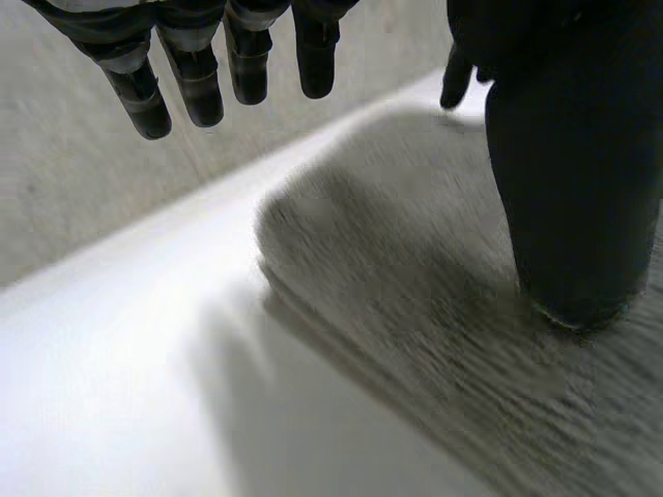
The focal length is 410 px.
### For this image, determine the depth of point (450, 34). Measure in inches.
31.0 inches

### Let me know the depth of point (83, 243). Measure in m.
0.567 meters

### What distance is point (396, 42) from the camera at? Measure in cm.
73.5 centimeters

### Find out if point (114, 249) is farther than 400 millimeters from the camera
yes

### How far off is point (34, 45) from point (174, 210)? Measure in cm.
25.2 centimeters

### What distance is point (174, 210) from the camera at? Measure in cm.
56.3 centimeters

